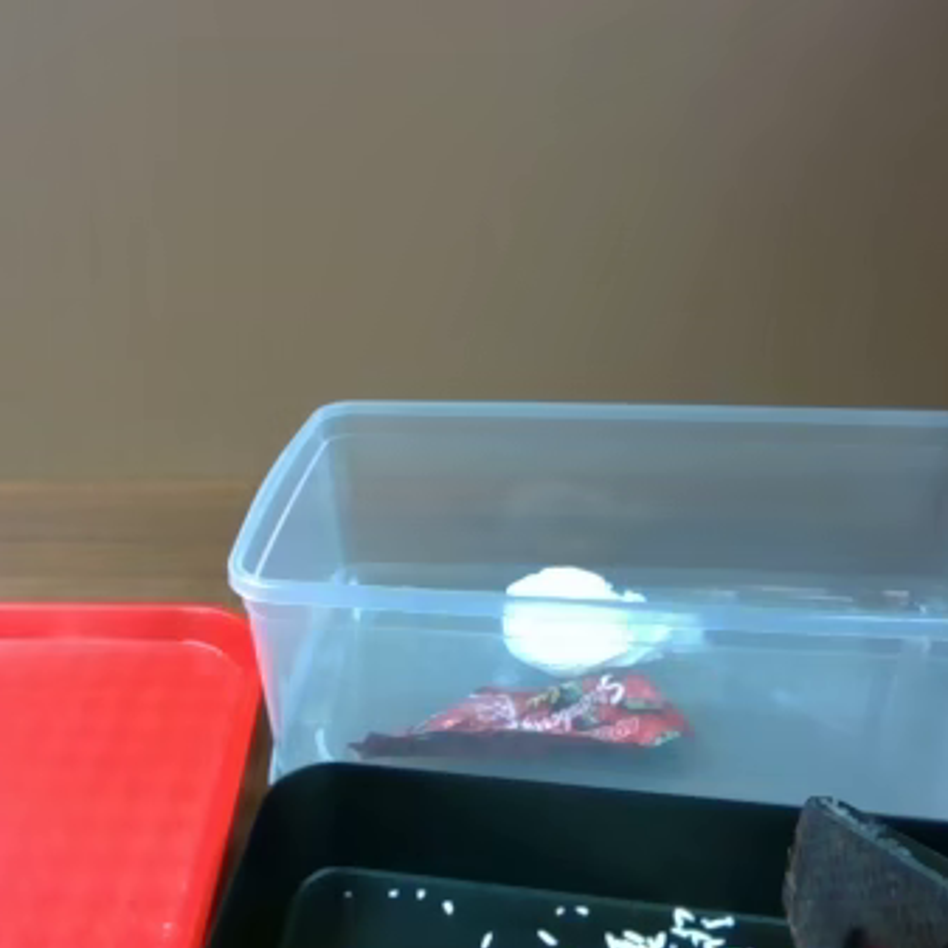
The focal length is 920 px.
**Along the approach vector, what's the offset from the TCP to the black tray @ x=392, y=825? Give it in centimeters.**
16.6 centimeters

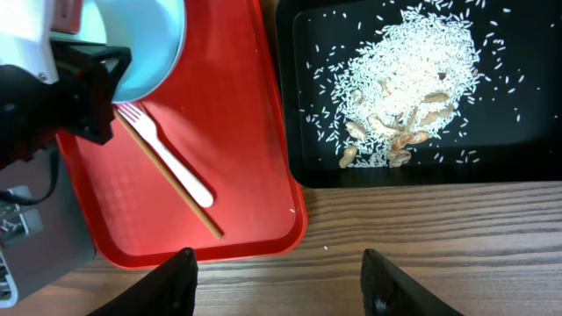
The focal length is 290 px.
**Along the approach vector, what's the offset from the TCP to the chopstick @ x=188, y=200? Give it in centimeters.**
22.7 centimeters

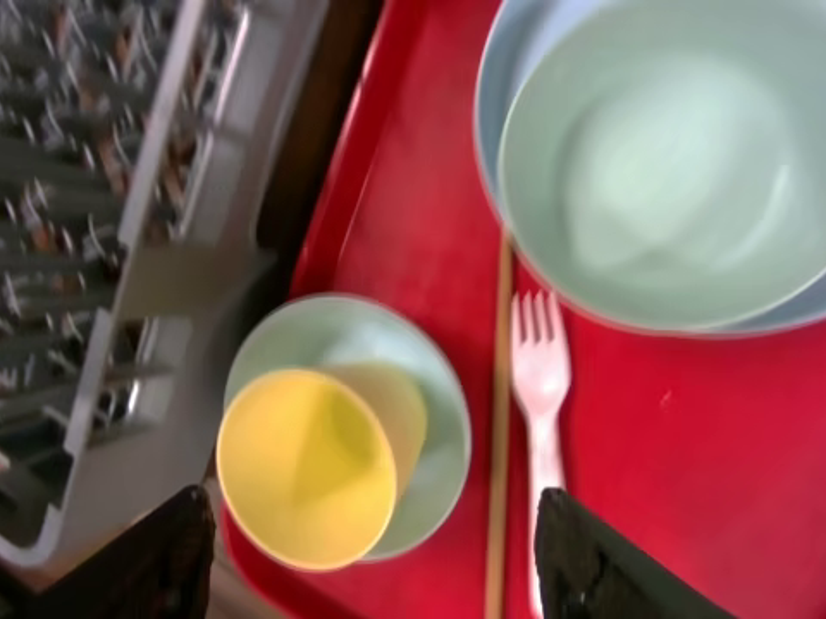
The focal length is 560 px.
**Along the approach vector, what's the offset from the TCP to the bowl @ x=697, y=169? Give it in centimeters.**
15.8 centimeters

